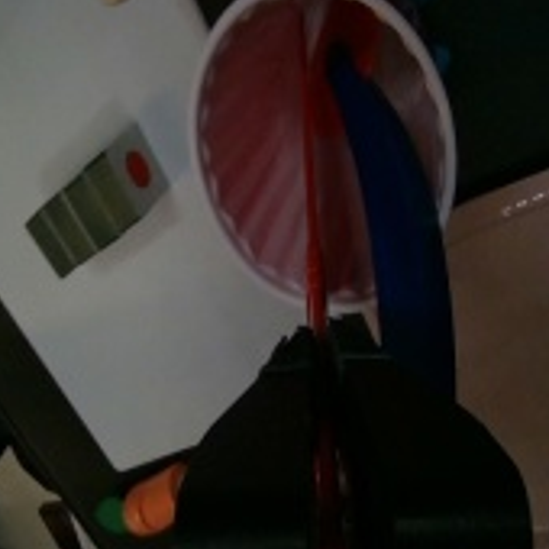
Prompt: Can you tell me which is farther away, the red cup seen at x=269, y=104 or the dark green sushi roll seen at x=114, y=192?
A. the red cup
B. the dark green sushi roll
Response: B

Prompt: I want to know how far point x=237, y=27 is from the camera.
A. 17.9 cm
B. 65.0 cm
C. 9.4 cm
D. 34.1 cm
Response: A

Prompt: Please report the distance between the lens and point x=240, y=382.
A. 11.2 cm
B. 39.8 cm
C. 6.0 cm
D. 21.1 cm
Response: B

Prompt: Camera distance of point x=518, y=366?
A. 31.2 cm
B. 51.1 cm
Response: A

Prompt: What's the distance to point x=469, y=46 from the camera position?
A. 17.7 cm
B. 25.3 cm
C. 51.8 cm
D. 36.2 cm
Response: B

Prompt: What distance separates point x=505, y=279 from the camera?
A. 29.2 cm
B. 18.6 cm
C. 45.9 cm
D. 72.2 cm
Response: A

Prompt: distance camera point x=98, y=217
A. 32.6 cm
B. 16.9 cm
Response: A

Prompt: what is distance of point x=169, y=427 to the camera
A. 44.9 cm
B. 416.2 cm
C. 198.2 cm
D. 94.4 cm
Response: A

